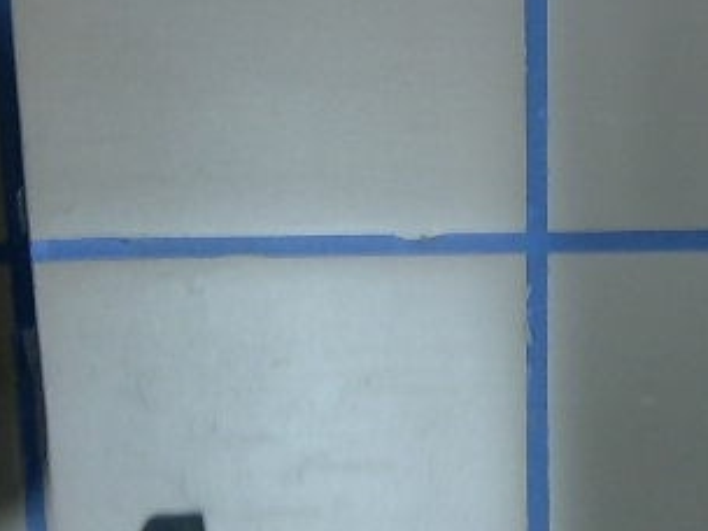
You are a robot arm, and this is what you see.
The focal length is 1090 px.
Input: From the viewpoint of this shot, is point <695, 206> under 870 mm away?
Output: yep
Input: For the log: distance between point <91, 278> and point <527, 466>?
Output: Close to 218 mm.
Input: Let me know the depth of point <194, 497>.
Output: Somewhere near 520 mm.
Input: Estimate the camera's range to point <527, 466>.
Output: 494 mm or so.
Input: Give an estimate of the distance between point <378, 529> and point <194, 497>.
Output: ~88 mm
